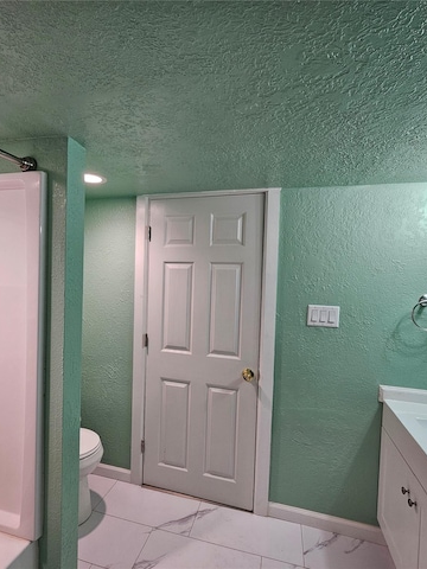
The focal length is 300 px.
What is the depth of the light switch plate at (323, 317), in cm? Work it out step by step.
Opposite edges: (307, 316), (339, 316)
Actual size ≈ 18.9 cm
Size in the image = 339 − 307 = 32 px
Distance = focal length × actual size ÷ size in the image = 300 × 18.9 ÷ 32 = 177.2 cm
